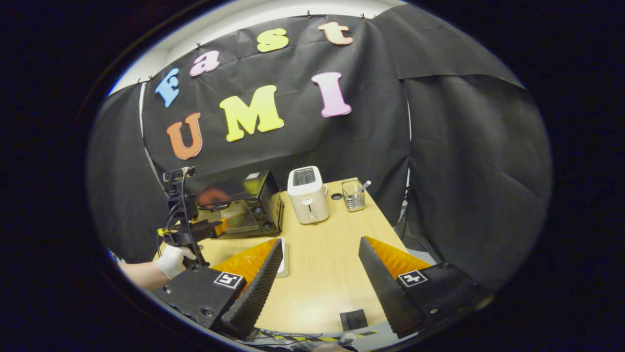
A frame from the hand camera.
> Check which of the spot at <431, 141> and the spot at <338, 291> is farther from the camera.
the spot at <431, 141>
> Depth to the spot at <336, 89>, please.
70.6 cm
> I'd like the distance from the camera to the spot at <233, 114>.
74.7 cm
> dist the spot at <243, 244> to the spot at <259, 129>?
66.8 cm
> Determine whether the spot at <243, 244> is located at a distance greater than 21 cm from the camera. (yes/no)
yes
